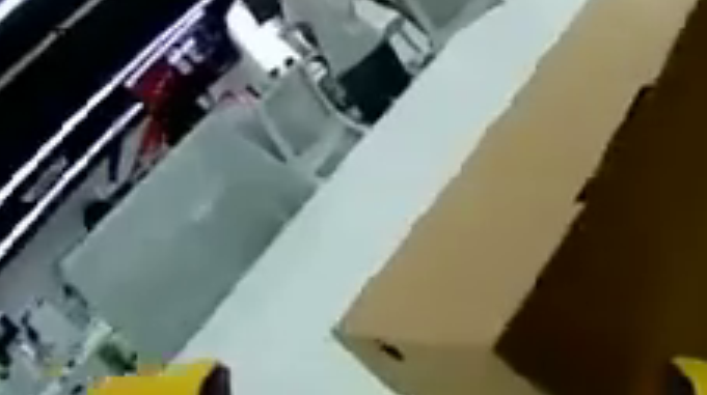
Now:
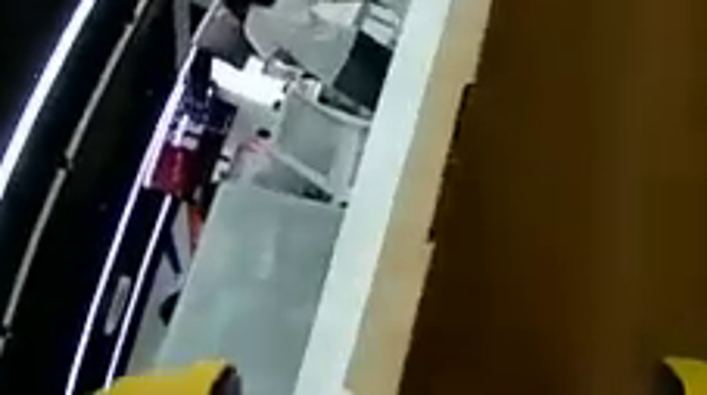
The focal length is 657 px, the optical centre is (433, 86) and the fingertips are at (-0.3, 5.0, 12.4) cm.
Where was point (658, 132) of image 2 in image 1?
out of view
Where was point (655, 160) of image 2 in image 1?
out of view
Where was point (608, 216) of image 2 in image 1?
[692, 258]
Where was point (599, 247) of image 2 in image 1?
[677, 281]
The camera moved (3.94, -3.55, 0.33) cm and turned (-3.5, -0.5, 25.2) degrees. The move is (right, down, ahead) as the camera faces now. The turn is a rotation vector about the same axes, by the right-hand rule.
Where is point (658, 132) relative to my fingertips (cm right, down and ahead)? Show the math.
In image 1: out of view, so can't triangulate
Depth: about 17.8 cm
Right of the camera: about 6.4 cm
Down from the camera: about 1.3 cm
From the fingertips = (right, down, depth) - fingertips = (6.4, 1.3, 17.8) - (-0.3, 5.0, 12.4) = (6.7, -3.7, 5.4) cm
Would the fingertips close on that exact spot? no
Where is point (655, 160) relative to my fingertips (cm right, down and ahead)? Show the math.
In image 1: out of view, so can't triangulate
Depth: about 17.5 cm
Right of the camera: about 6.2 cm
Down from the camera: about 2.1 cm
From the fingertips = (right, down, depth) - fingertips = (6.2, 2.1, 17.5) - (-0.3, 5.0, 12.4) = (6.5, -2.9, 5.1) cm
Would the fingertips close on that exact spot? no
